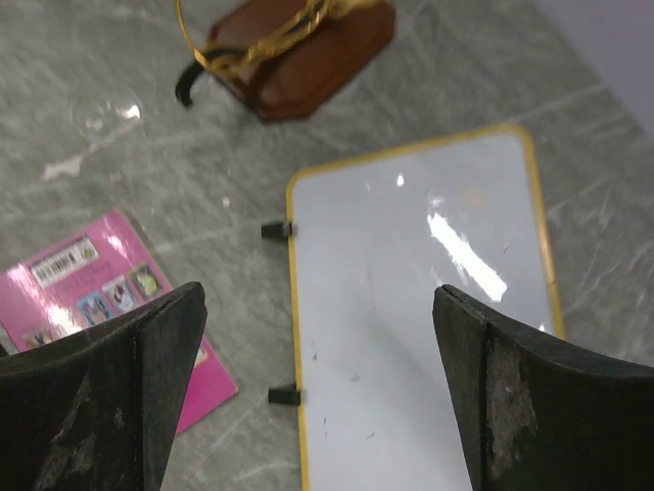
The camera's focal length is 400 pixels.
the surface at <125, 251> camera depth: 36.1 centimeters.
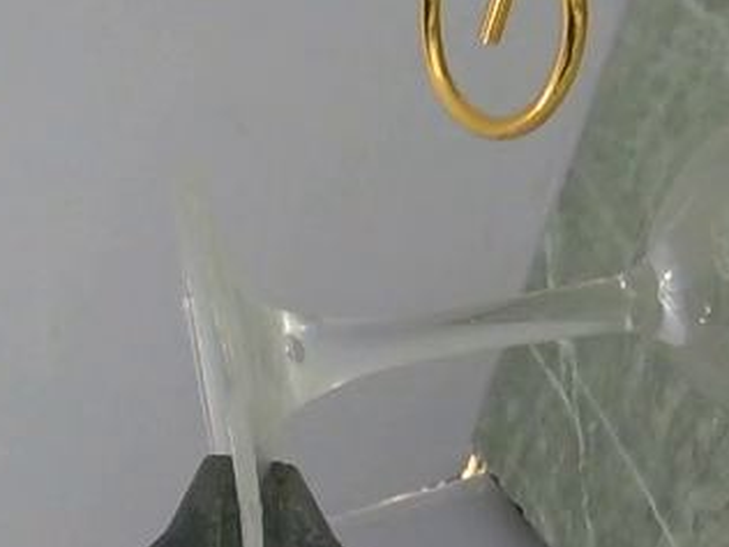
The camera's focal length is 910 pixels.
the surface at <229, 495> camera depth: 12.0 centimeters.
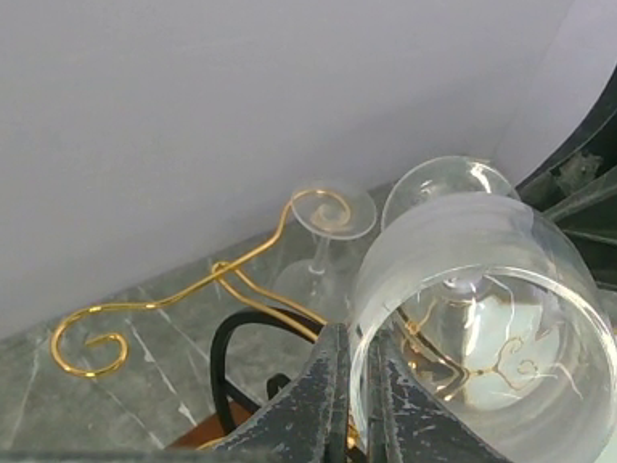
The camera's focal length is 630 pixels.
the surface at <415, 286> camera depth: 13.3 centimeters.
